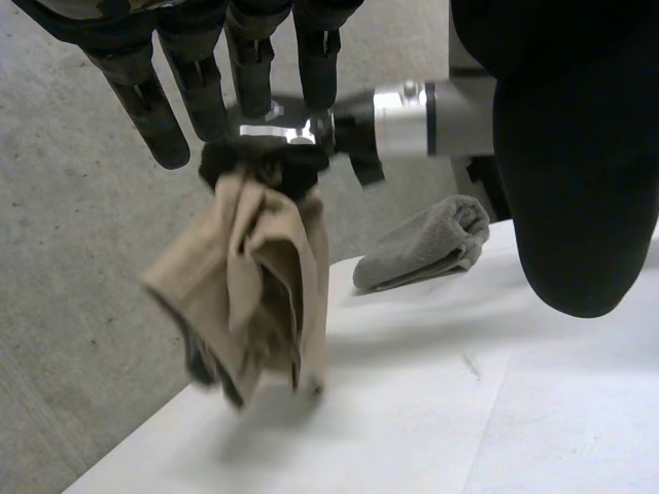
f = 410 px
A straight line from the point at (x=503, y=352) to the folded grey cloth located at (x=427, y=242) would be 22.7cm long.
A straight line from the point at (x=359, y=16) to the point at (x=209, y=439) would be 136.4cm long.
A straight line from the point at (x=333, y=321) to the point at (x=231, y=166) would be 37.8cm long.
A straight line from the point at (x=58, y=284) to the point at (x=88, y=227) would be 9.8cm long.
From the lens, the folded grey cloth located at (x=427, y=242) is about 59.6cm away.
